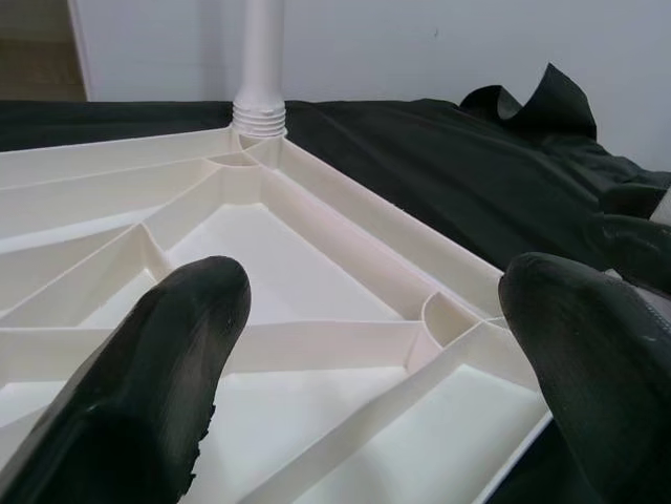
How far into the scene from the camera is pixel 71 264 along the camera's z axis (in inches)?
9.34

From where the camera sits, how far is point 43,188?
0.884ft

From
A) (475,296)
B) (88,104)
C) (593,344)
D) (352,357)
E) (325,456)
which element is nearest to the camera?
(593,344)

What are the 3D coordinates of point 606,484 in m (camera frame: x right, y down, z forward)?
(0.042, 0.037, 0.066)

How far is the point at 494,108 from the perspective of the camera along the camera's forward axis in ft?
2.22

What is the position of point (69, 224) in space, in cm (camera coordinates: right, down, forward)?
(-17.9, -1.9, 27.7)

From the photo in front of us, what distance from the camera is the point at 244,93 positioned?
383 millimetres

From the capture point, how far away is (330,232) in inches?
12.62

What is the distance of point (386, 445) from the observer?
0.19 m

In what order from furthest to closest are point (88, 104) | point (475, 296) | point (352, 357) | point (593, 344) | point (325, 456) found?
point (88, 104), point (475, 296), point (352, 357), point (325, 456), point (593, 344)

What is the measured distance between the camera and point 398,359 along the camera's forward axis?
0.23m

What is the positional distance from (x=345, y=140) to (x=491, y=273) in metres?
0.28

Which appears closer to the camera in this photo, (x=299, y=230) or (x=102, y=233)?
(x=102, y=233)

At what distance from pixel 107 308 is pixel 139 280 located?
0.03 meters

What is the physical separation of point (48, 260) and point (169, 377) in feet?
0.72

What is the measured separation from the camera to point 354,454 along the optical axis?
0.18m

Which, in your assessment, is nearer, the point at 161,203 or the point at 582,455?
the point at 582,455

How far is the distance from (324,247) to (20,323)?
190 millimetres

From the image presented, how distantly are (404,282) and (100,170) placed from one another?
234mm

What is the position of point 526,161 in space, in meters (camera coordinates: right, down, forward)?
(0.217, -0.107, 0.490)

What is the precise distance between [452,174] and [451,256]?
177 mm

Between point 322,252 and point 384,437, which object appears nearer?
point 384,437

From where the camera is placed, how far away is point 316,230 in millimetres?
329
